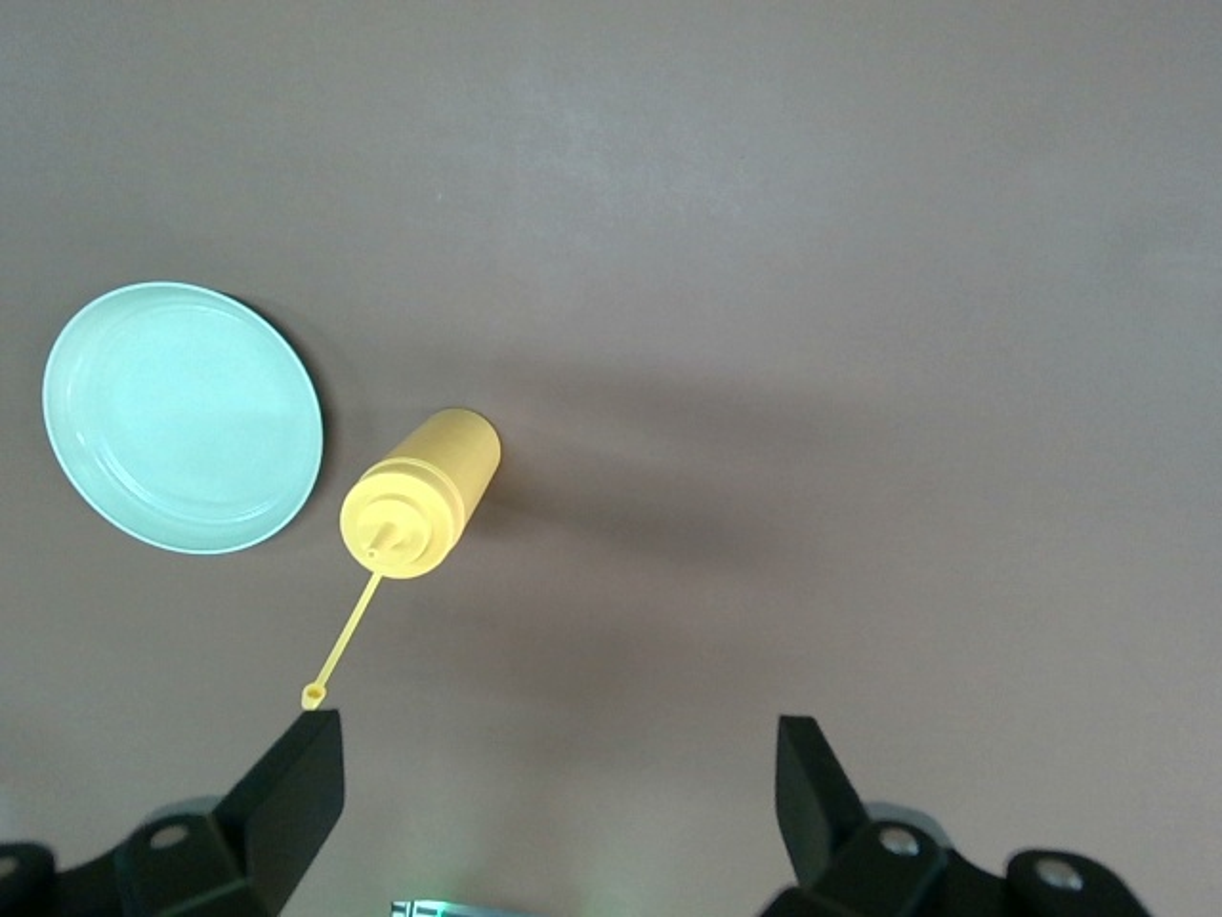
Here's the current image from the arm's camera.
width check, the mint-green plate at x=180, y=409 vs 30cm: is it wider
no

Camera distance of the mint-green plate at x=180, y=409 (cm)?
54.3cm

